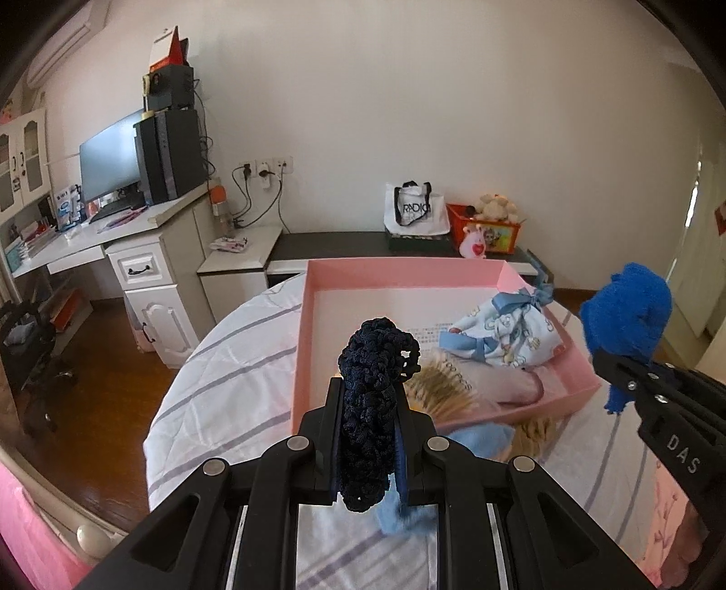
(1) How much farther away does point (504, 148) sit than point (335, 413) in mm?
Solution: 1101 millimetres
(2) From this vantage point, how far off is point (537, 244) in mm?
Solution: 1588 millimetres
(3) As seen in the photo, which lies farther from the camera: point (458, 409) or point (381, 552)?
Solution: Point (458, 409)
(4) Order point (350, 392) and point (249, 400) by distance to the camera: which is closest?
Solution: Point (350, 392)
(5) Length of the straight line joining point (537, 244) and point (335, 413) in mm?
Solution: 1941 millimetres
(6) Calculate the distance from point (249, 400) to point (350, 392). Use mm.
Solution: 242 millimetres
